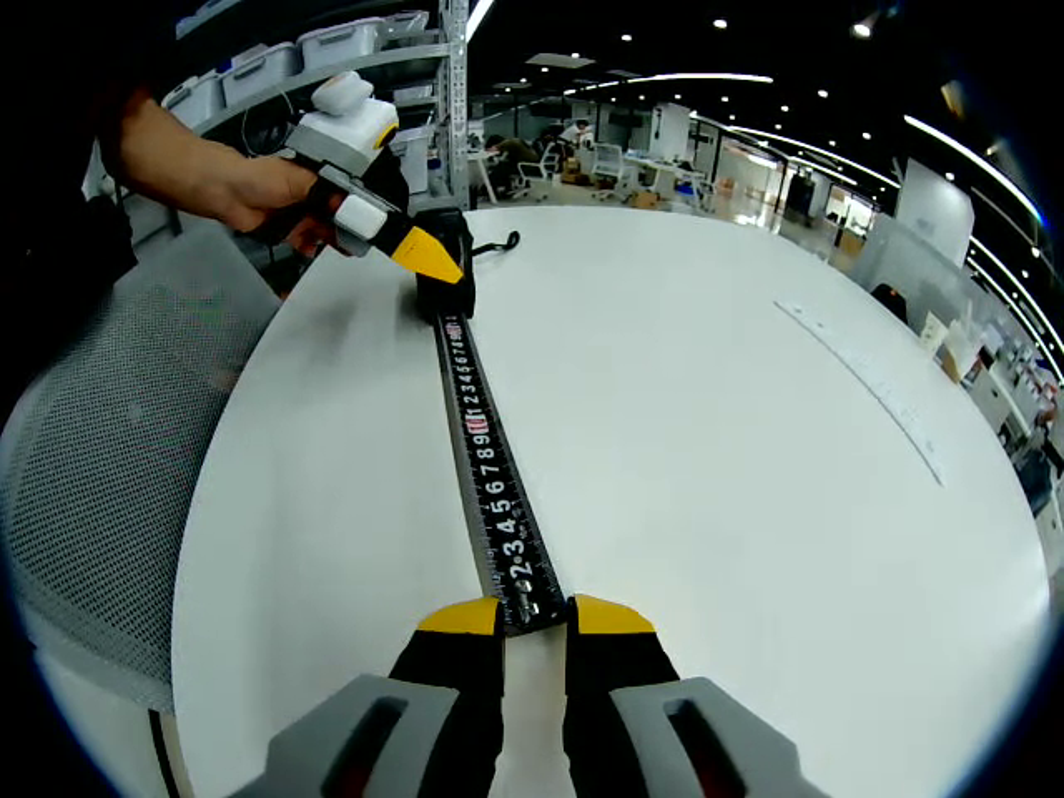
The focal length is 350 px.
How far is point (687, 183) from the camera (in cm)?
334.9
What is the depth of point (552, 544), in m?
0.141
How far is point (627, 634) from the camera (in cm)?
7.7
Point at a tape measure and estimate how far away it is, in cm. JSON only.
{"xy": [507, 544], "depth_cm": 12.7}
